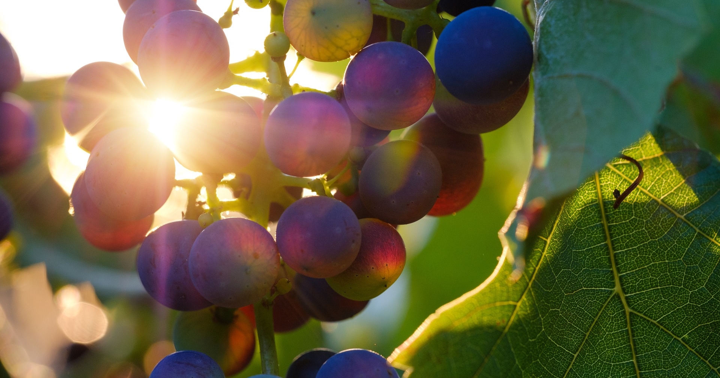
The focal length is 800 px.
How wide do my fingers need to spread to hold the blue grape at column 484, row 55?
1.4 centimeters

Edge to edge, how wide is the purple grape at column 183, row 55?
1.4 centimeters

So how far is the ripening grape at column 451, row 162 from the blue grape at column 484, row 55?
2.8 centimeters

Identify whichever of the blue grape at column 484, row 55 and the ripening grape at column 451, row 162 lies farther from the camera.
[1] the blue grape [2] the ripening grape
2

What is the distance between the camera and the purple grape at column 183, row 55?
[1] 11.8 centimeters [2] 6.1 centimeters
1

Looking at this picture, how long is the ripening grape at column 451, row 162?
1.7 centimeters

